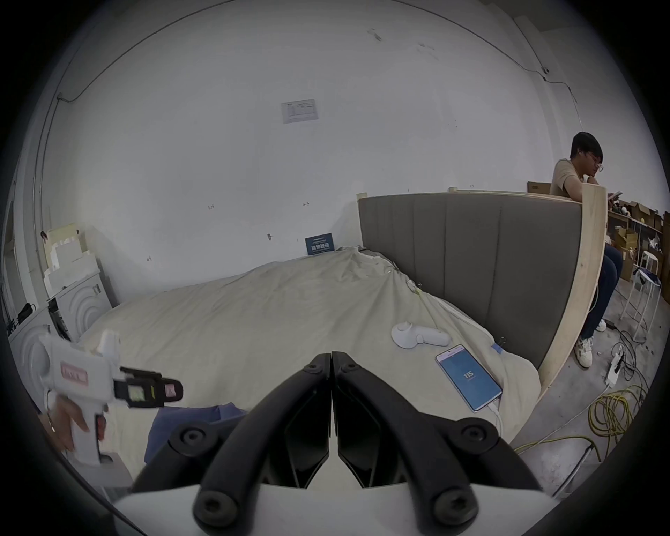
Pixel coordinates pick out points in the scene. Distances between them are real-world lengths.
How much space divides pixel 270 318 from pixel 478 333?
57.5cm

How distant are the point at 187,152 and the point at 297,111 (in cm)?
76.5

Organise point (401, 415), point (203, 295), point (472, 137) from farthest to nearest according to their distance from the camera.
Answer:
1. point (472, 137)
2. point (203, 295)
3. point (401, 415)

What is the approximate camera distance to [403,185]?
1292 millimetres

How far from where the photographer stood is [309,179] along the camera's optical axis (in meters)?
1.153

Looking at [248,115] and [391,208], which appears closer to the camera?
[391,208]

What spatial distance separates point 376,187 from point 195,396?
1.398 meters

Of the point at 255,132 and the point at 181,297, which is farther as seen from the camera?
the point at 255,132

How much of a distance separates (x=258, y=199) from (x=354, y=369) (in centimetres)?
124.3

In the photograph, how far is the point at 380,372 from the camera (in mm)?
352

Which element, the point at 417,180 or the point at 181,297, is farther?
the point at 417,180

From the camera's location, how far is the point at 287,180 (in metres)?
1.129

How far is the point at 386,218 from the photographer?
2.604 ft

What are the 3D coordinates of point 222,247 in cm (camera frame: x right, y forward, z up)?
(-73.5, 115.4, 13.6)

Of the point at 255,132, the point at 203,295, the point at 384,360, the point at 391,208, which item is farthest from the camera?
the point at 255,132

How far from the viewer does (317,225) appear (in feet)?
4.110

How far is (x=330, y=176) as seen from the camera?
1.176 metres

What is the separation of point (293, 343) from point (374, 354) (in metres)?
0.205

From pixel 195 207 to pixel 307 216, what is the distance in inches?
29.81

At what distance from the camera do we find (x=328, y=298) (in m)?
0.658

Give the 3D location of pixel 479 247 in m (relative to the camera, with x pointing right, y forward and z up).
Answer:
(0.301, 0.341, 0.044)

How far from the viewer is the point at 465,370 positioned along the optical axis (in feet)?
0.965

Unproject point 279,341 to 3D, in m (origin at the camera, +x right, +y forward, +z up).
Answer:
(-0.148, 0.492, -0.194)
